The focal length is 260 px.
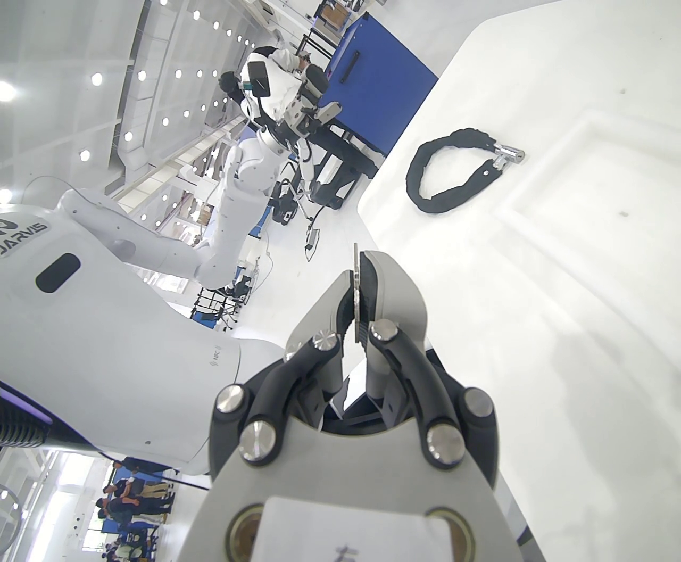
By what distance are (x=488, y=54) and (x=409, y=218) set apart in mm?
404

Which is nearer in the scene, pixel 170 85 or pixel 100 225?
pixel 100 225

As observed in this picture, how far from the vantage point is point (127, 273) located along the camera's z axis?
38.5 centimetres

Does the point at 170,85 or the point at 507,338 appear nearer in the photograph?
the point at 507,338

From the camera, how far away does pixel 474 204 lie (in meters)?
0.422

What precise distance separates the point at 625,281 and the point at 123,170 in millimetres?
6179

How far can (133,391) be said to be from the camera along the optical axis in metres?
0.314

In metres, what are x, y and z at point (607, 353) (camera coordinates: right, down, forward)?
(0.239, 0.075, 0.224)

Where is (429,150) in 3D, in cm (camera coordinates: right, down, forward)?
(18.5, -27.1, 57.2)

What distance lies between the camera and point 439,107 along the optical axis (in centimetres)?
63.3

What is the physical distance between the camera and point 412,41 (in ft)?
9.145

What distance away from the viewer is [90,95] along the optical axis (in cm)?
307.7

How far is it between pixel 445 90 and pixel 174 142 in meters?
6.435

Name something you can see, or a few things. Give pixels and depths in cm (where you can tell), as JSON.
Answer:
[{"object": "lock", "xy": [452, 167], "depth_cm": 50.3}, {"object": "thin flat key", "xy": [356, 271]}]

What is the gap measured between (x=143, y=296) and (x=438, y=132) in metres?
0.677

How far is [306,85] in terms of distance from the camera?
1.595 feet

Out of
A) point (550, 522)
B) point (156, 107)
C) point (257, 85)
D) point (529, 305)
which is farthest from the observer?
point (156, 107)

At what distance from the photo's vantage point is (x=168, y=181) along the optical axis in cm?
490.6
